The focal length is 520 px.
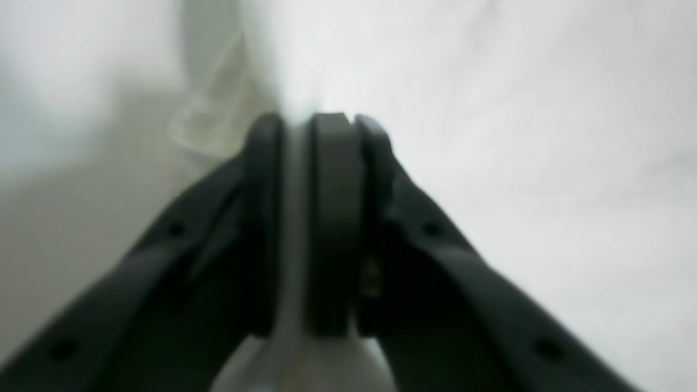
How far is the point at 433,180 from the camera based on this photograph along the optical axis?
14.5cm

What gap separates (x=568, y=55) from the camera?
161 mm

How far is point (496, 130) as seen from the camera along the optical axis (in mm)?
152

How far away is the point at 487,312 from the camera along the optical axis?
69 millimetres

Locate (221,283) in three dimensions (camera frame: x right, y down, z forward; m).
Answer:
(-0.021, 0.015, 0.086)

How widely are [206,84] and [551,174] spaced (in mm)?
101

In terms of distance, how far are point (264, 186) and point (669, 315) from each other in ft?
0.430

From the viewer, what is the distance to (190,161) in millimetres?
133

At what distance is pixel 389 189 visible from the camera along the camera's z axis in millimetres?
97

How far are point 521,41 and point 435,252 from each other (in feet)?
0.334

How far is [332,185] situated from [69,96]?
0.083 m

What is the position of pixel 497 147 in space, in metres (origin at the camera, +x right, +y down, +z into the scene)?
(0.042, -0.014, 0.151)

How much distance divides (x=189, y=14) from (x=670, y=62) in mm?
149

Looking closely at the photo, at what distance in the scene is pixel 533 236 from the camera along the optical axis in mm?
152

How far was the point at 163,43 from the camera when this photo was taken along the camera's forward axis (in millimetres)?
137

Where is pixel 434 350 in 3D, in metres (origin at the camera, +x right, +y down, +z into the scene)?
(0.013, 0.023, 0.080)

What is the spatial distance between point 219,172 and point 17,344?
0.235 ft

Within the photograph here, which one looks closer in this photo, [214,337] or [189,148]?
[214,337]

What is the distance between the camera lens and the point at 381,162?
0.101m

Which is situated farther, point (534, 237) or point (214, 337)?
point (534, 237)

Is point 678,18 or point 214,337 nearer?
point 214,337
